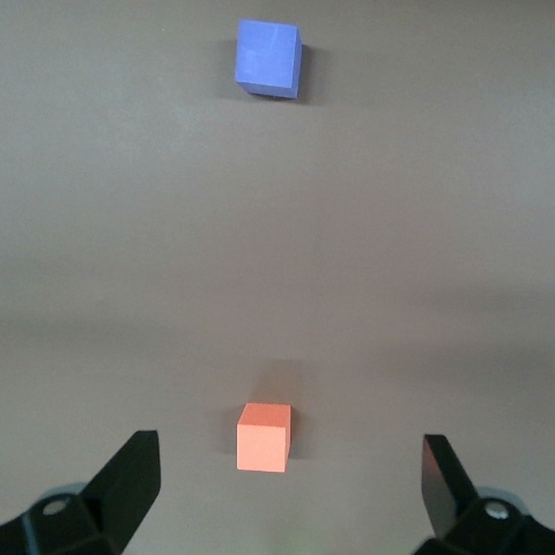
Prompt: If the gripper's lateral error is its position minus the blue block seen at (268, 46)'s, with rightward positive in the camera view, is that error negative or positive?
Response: positive

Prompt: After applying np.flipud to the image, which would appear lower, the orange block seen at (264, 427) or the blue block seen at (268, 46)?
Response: the blue block

